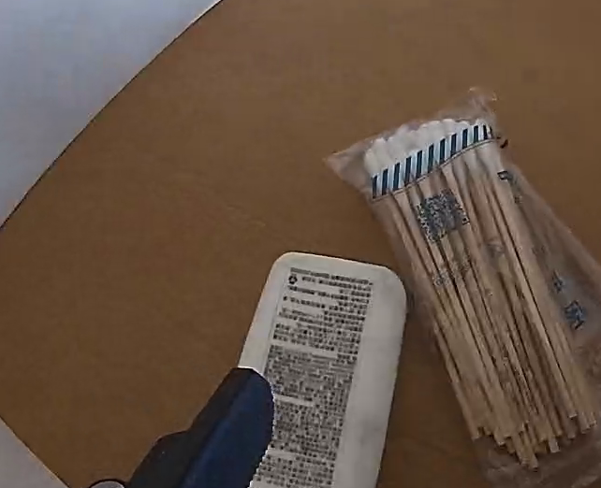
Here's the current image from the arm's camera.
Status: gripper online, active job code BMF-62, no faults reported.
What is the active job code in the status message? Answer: The active job code is BMF-62.
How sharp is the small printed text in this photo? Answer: The small print is too blurry and blocky to read clearly.
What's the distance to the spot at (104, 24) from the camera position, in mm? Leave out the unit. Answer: 241
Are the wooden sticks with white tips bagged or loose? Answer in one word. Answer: Bagged
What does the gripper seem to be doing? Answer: It seems to be reaching for or gripping a white, rounded object with a printed label.
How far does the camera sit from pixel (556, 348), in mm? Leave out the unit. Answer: 162
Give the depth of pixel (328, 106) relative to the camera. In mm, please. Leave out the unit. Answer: 244
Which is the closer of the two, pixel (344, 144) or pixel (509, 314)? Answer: pixel (509, 314)
